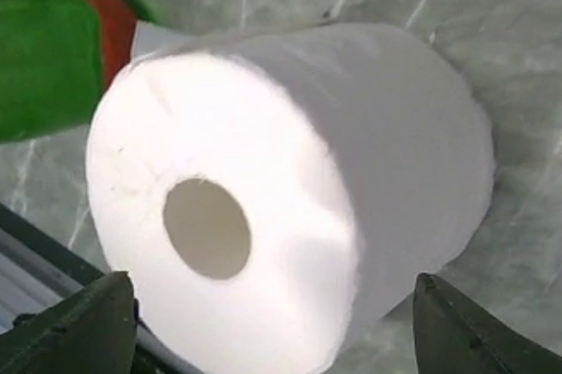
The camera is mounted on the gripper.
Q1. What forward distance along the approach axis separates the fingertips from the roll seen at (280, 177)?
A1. About 1.7 in along the axis.

